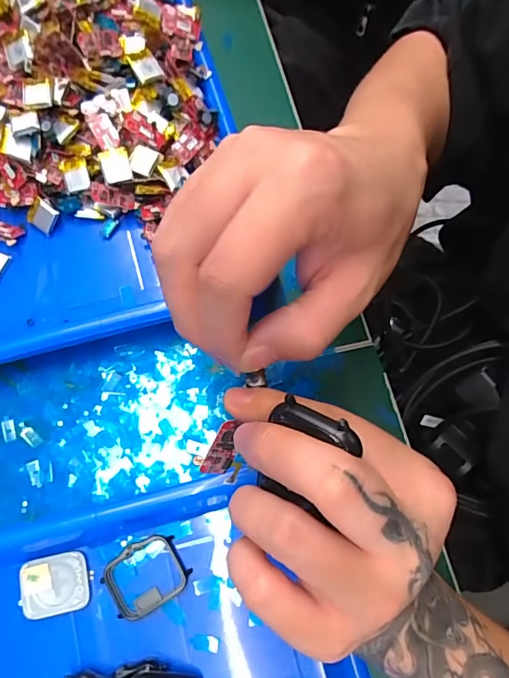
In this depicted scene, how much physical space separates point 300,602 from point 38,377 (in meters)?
0.24

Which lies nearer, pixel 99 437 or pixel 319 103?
pixel 99 437

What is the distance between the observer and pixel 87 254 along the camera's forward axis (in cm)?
32.9

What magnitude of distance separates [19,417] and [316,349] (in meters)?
0.22

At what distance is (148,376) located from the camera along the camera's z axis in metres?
0.30

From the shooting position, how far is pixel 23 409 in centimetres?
29.0

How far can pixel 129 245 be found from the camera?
330mm

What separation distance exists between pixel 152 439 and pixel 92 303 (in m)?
0.11

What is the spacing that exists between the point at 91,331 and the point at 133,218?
0.10 meters

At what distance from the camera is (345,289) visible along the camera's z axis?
17.6cm

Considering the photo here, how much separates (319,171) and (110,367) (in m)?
0.21

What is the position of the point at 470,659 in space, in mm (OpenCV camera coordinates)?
(97, 146, 184)

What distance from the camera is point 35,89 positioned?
319mm

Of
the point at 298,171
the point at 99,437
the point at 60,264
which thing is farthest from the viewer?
the point at 60,264

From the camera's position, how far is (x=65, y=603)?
0.785 feet

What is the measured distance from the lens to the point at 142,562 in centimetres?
25.5

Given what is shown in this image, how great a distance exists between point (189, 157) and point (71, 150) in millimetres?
82

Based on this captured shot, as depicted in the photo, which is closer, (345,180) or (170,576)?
(345,180)

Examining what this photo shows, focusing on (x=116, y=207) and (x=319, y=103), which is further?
(x=319, y=103)

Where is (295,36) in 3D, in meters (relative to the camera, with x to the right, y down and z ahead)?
(0.054, -0.414, 0.688)

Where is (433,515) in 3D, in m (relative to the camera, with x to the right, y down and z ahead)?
(0.061, 0.062, 0.146)

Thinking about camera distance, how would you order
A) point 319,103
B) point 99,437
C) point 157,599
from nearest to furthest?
point 157,599
point 99,437
point 319,103

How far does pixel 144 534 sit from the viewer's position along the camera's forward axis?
25.9 cm
